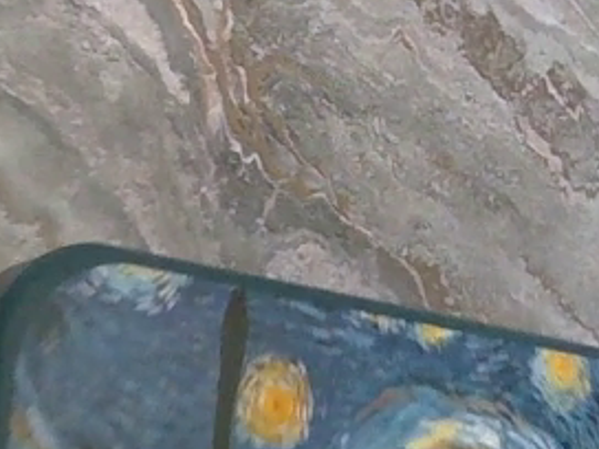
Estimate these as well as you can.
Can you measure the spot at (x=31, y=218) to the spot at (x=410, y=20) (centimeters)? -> 15.2 cm
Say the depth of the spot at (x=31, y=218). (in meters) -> 0.180 m
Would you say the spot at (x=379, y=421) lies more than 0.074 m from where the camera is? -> yes
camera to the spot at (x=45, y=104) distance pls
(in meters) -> 0.187 m
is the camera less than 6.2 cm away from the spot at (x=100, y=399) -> no
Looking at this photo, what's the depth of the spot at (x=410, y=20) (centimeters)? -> 28.4 cm
